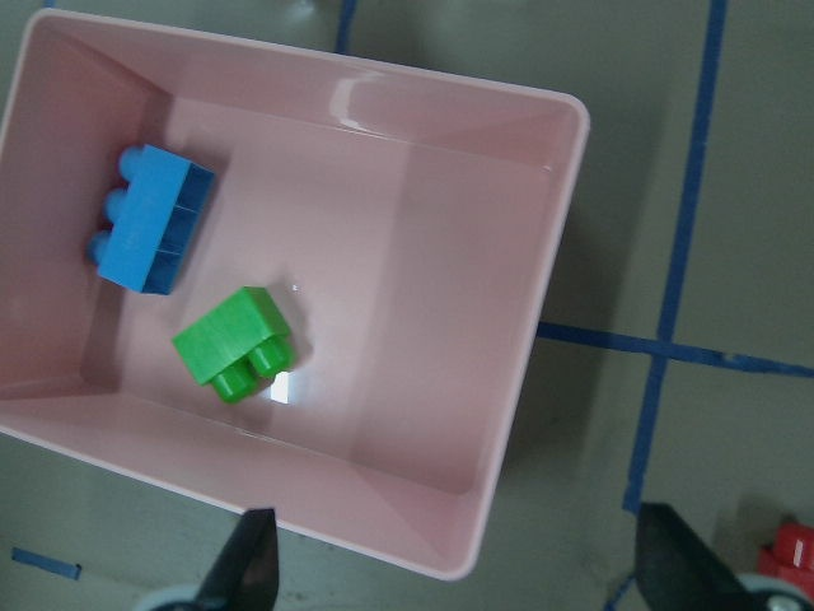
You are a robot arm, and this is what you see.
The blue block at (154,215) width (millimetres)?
62
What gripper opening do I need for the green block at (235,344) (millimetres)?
66
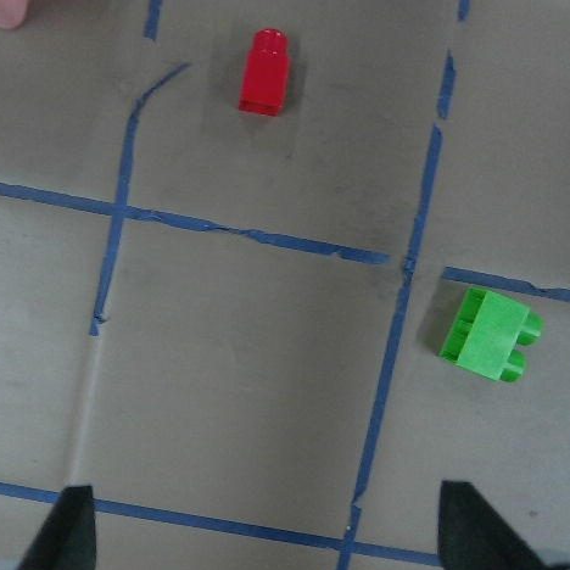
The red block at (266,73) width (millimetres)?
30
